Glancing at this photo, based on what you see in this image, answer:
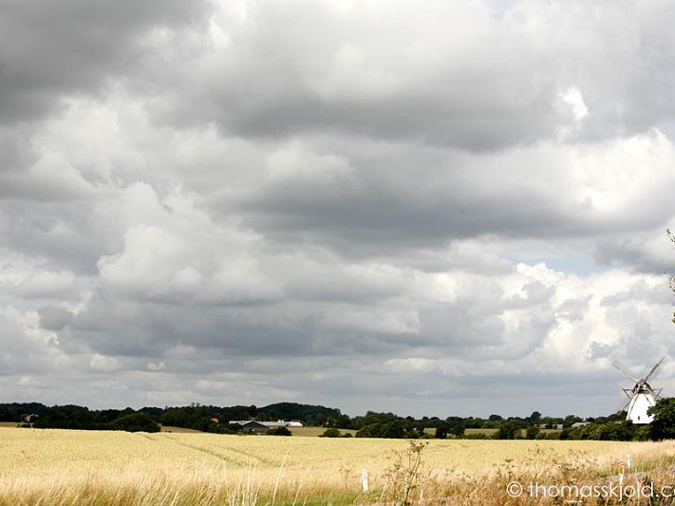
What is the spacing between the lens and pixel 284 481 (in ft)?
78.3

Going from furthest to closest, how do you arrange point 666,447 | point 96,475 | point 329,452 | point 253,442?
point 253,442 > point 329,452 > point 666,447 > point 96,475

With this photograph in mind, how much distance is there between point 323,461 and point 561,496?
41.1m

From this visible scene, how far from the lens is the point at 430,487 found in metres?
12.2

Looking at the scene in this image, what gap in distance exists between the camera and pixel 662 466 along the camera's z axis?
16.3m

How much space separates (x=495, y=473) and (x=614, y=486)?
3.22m

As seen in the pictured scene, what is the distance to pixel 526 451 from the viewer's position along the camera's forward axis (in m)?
66.1

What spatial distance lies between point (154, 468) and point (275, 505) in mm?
4914

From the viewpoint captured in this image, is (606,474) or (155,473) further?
(606,474)

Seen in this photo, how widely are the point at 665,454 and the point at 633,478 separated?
35242 millimetres

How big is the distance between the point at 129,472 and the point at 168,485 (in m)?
1.83

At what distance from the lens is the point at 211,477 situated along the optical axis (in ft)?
50.2

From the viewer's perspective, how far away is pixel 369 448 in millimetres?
72740

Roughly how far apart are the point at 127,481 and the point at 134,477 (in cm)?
50

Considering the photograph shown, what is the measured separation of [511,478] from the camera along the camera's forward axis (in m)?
13.7

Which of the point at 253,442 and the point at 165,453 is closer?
the point at 165,453

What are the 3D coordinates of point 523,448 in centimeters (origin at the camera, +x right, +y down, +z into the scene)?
(1909, 2007, 7538)

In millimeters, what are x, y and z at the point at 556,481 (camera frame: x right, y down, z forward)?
(4046, 4222, 13550)

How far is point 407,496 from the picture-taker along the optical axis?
38.2 feet

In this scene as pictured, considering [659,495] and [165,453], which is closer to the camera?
[659,495]

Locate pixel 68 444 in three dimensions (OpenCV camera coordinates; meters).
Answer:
(-25.50, 18.20, 69.83)

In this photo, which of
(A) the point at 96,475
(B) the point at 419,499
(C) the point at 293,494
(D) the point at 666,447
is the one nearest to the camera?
(B) the point at 419,499

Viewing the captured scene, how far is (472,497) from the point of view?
10986 mm
